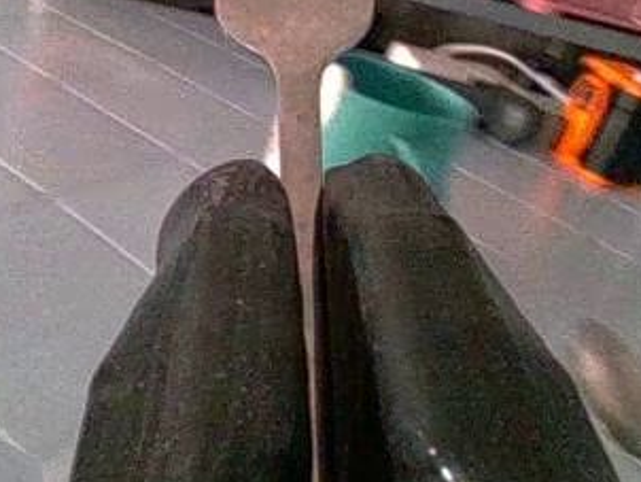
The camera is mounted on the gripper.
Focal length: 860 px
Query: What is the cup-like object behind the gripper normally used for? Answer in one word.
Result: Drinking
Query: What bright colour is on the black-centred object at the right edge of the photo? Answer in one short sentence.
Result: It is orange.
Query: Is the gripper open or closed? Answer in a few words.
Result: Closed on a metal utensil
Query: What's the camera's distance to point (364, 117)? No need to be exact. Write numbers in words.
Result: Three hundred fifty-five millimetres.
